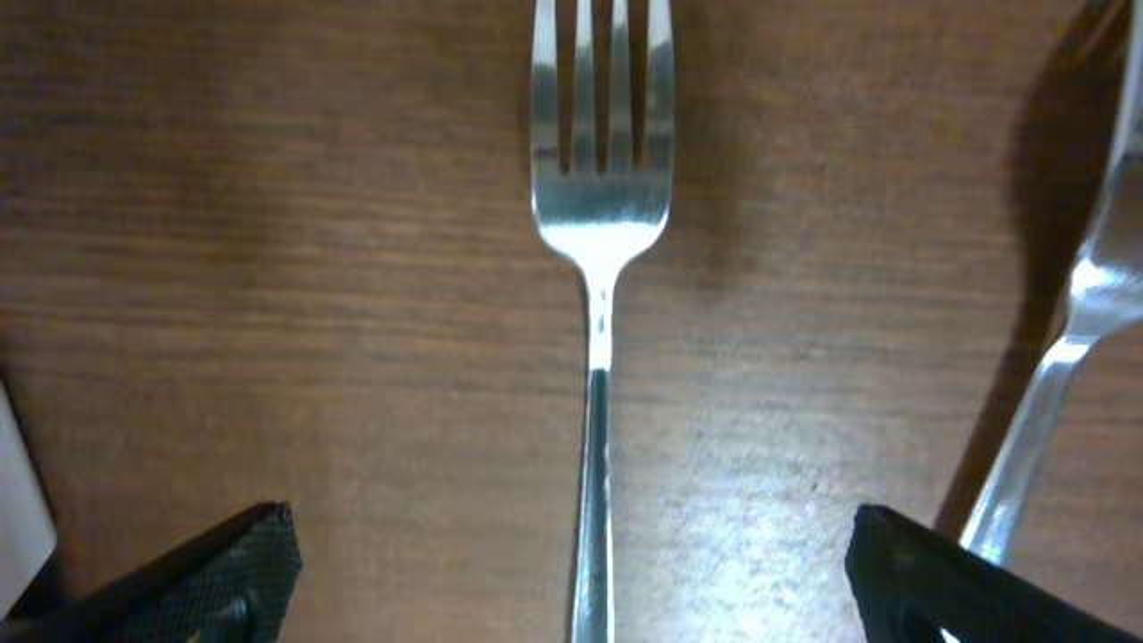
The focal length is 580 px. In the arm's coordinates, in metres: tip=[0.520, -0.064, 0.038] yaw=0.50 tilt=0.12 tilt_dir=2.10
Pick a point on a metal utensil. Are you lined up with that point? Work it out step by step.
Metal utensil: pixel (1104, 283)
Going straight down, the gripper lands at: (567, 412)
Error right in the image: about 0.102 m
Error up in the image: about 0.037 m
Image right, in the arm's axes = (cos(yaw), sin(yaw)) = (cos(0.50), sin(0.50)) = (0.878, 0.479)
Image up, in the arm's axes = (-sin(yaw), cos(yaw)) = (-0.479, 0.878)
Move = error right * image right + error up * image up = 0.102 * (0.878, 0.479) + 0.037 * (-0.479, 0.878) = (0.072, 0.081) m
New position = tip + move = (0.520, -0.064) + (0.072, 0.081) = (0.592, 0.017) m
Distance to move = sqrt(0.072^2 + 0.081^2) = 0.108 m
Lined up (within 0.02 m)? 0.108 >= 0.02, so no
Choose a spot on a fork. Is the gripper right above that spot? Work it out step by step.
Fork: pixel (600, 211)
Going straight down, the gripper lands at: (567, 412)
Error right in the image: about 0.007 m
Error up in the image: about 0.048 m
Image right, in the arm's axes = (cos(yaw), sin(yaw)) = (cos(0.50), sin(0.50)) = (0.878, 0.479)
Image up, in the arm's axes = (-sin(yaw), cos(yaw)) = (-0.479, 0.878)
Move = error right * image right + error up * image up = 0.007 * (0.878, 0.479) + 0.048 * (-0.479, 0.878) = (-0.017, 0.045) m
New position = tip + move = (0.520, -0.064) + (-0.017, 0.045) = (0.503, -0.019) m
Distance to move = sqrt((-0.017)^2 + 0.045^2) = 0.048 m
Lined up (within 0.02 m)? 0.048 >= 0.02, so no
